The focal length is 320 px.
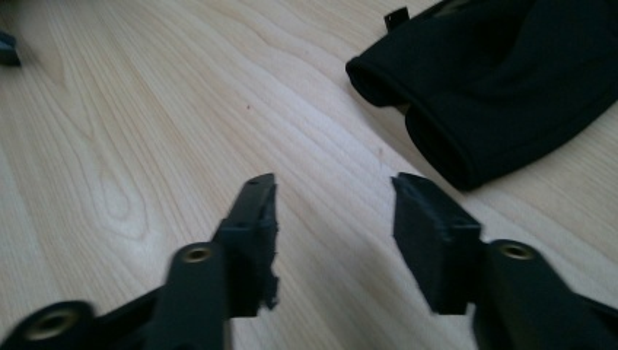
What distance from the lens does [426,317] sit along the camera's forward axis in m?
0.114

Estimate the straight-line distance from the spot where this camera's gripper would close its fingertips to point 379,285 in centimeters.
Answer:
4.0

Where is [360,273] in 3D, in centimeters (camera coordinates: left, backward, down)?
(-2.0, -12.2, 3.8)

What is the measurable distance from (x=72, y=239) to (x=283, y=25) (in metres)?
0.158

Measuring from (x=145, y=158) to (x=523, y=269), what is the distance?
0.504 feet

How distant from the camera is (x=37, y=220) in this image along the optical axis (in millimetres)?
140

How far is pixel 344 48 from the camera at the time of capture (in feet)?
0.592

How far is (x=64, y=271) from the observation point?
0.127 m

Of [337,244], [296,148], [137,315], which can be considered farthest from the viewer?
[296,148]

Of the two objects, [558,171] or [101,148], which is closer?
[558,171]

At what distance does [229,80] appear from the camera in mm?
173

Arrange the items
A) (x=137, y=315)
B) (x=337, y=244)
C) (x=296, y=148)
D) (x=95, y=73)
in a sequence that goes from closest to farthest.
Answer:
1. (x=137, y=315)
2. (x=337, y=244)
3. (x=296, y=148)
4. (x=95, y=73)

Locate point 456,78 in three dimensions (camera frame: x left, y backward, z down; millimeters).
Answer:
(-68, -145, -44)

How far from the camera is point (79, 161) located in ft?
0.505

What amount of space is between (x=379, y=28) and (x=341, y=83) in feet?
0.164

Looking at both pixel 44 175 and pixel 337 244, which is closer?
pixel 337 244

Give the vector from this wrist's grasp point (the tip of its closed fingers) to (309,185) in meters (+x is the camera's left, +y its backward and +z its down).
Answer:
(0.008, -0.028, -0.002)

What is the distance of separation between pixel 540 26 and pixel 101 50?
0.245 meters

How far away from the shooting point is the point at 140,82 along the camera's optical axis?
177 millimetres

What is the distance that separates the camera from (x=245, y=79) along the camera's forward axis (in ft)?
0.568

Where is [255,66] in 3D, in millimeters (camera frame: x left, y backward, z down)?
(30, -178, -61)

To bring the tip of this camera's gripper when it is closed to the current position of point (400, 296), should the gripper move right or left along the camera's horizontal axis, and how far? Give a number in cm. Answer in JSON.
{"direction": "right", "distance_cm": 2.5}

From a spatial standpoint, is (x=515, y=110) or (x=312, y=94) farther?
(x=312, y=94)

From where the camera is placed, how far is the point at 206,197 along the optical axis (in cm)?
14.1

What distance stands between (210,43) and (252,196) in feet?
0.466

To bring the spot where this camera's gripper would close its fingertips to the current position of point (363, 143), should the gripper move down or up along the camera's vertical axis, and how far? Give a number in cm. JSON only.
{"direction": "up", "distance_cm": 2.1}

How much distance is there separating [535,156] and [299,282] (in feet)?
0.365
